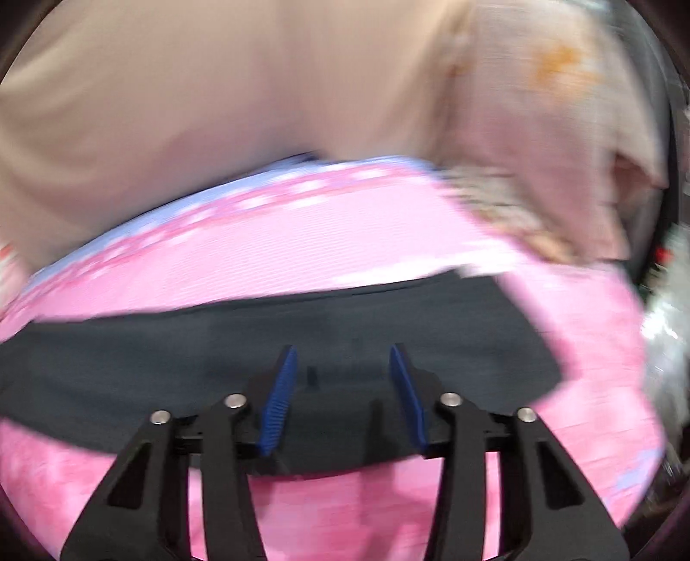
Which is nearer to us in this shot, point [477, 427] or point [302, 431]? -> Point [477, 427]
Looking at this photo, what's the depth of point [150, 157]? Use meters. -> Around 0.355m
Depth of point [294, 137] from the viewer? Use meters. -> Around 0.457m
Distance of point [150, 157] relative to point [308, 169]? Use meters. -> Around 0.315m
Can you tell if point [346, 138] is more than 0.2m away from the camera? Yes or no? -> Yes
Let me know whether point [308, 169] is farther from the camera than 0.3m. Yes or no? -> Yes
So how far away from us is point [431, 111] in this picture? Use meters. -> Around 0.420m
